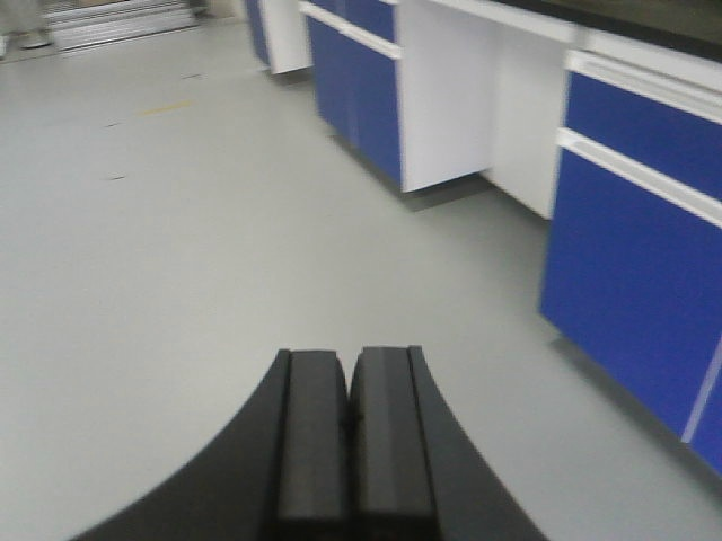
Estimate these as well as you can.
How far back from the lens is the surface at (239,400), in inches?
49.6 inches
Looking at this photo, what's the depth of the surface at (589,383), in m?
1.202 meters
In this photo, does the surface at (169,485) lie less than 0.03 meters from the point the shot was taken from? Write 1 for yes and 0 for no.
0
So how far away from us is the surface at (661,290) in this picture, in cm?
90.1 centimeters
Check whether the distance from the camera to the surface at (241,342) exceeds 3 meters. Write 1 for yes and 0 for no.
0
